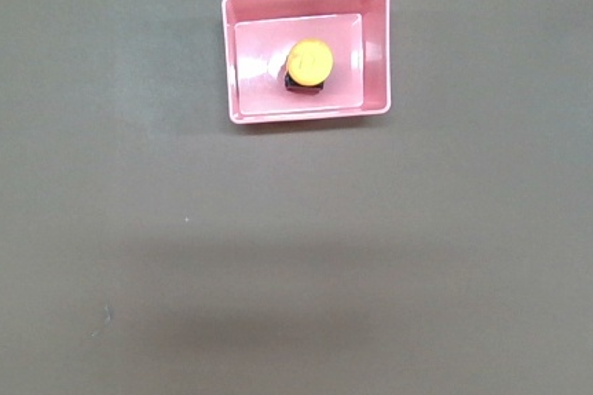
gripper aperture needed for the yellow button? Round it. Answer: 4 centimeters.
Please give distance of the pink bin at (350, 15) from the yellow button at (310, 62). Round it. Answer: 10 centimeters.
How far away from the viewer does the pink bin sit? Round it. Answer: 52 centimeters.
